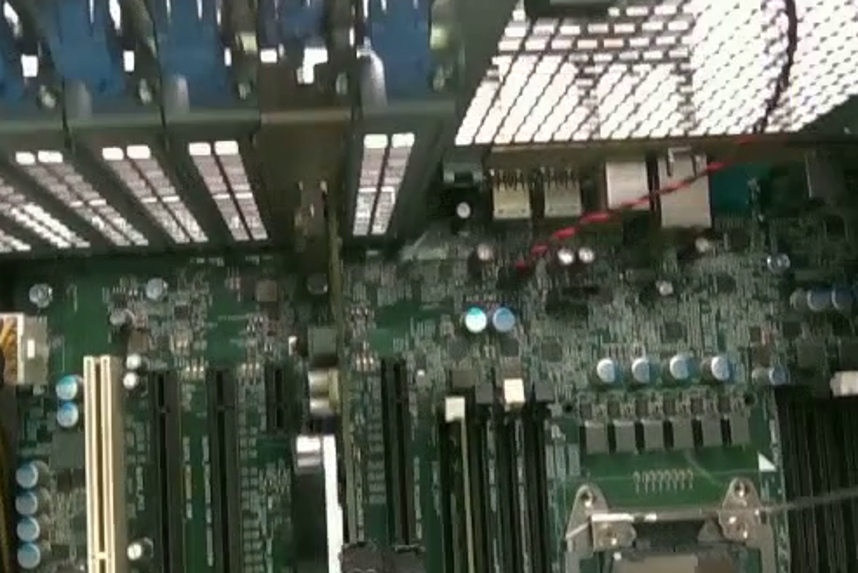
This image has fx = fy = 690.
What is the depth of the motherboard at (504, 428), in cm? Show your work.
Physical size ≈ 27.5 cm
Edge pixels: (20, 417), (780, 435)
Size in the image = √((780 − 20)² + (435 − 417)²) = 760 px
Depth = focal length × physical size / size in the image = 690 × 27.5 / 760 = 25.0 cm
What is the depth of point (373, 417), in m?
0.244
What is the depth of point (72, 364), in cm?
24.5
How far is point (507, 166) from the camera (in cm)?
23.0
